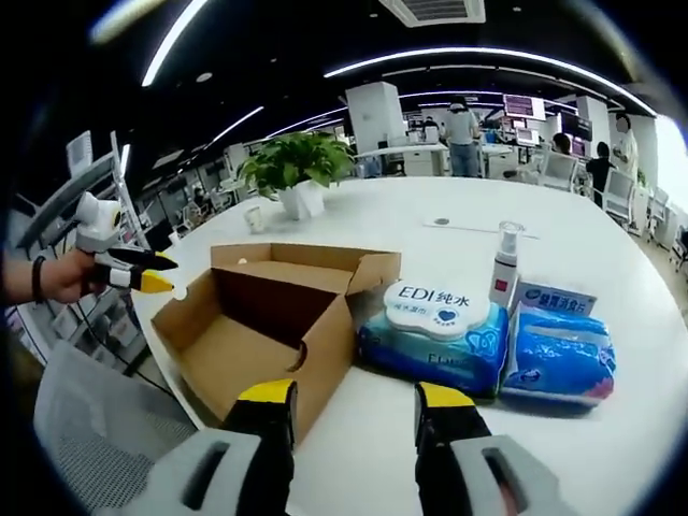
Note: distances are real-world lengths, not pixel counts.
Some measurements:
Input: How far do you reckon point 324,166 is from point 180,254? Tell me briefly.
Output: Going straight from point 324,166 to point 180,254 covers 81.3 centimeters.
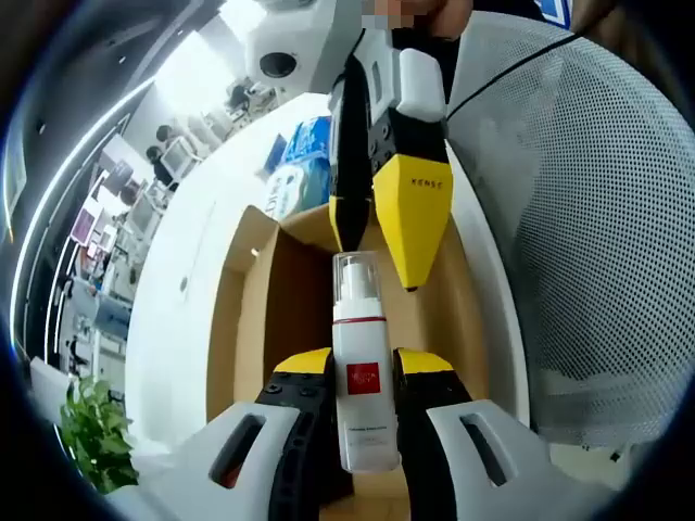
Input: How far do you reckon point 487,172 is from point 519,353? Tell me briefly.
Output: Going straight from point 487,172 to point 519,353 covers 19.7 centimeters.
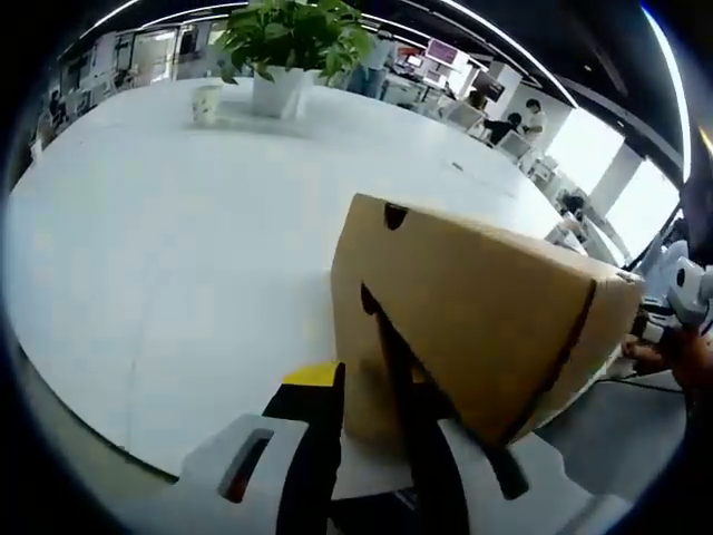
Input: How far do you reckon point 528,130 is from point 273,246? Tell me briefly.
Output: Going straight from point 528,130 to point 273,246 covers 395.6 centimeters.
